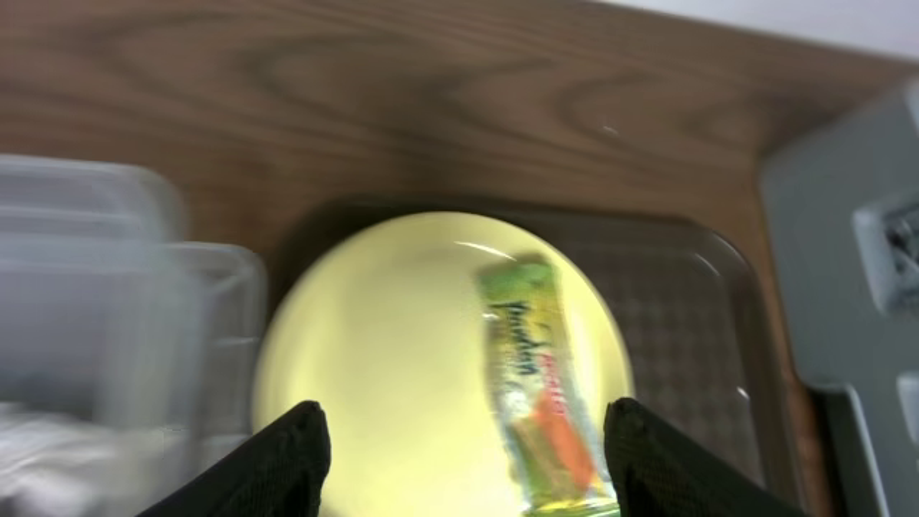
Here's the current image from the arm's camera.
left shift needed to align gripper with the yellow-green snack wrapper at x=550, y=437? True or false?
False.
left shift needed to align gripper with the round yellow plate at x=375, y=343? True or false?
True.
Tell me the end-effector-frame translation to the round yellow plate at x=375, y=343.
Measured from the fingertips in the gripper's frame, the round yellow plate at x=375, y=343 lies 45 millimetres to the left, 73 millimetres down and 126 millimetres forward.
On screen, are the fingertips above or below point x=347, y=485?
The fingertips appear above point x=347, y=485 in the picture.
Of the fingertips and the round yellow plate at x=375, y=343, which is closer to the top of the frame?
The round yellow plate at x=375, y=343 is closer to the top edge than the fingertips.
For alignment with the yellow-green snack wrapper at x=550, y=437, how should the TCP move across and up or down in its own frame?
The gripper should go 45 millimetres to the right and 112 millimetres down.
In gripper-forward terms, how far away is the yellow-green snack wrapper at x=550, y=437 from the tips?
101 millimetres ahead.
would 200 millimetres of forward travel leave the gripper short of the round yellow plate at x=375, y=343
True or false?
False.
